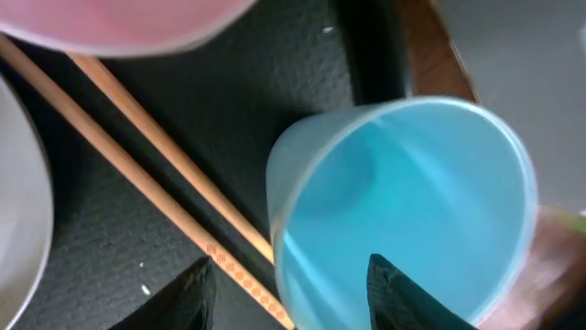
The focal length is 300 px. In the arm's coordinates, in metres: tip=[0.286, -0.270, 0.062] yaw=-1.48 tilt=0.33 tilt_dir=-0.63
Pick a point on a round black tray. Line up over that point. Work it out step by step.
Round black tray: pixel (237, 82)
Where the gripper would land: (263, 202)
Error right in the image: about -0.011 m
Error up in the image: about 0.061 m
Image right, in the arm's axes = (cos(yaw), sin(yaw)) = (cos(-1.48), sin(-1.48)) = (0.091, -0.996)
Image up, in the arm's axes = (-sin(yaw), cos(yaw)) = (0.996, 0.091)
Move = error right * image right + error up * image up = -0.011 * (0.091, -0.996) + 0.061 * (0.996, 0.091) = (0.060, 0.017) m
Goal = tip + move = (0.286, -0.270) + (0.060, 0.017) = (0.346, -0.253) m
Length of the move = sqrt(0.060^2 + 0.017^2) = 0.062 m
Lined up before the move (within 0.02 m)? 0.062 >= 0.02, so no
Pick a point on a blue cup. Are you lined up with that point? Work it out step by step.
Blue cup: pixel (413, 202)
Where the gripper would land: (263, 202)
Error right in the image: about 0.059 m
Error up in the image: about 0.011 m
Image right, in the arm's axes = (cos(yaw), sin(yaw)) = (cos(-1.48), sin(-1.48)) = (0.091, -0.996)
Image up, in the arm's axes = (-sin(yaw), cos(yaw)) = (0.996, 0.091)
Move = error right * image right + error up * image up = 0.059 * (0.091, -0.996) + 0.011 * (0.996, 0.091) = (0.016, -0.058) m
Goal = tip + move = (0.286, -0.270) + (0.016, -0.058) = (0.302, -0.328) m
Length of the move = sqrt(0.016^2 + (-0.058)^2) = 0.060 m
Lined up (within 0.02 m)? 0.060 >= 0.02, so no
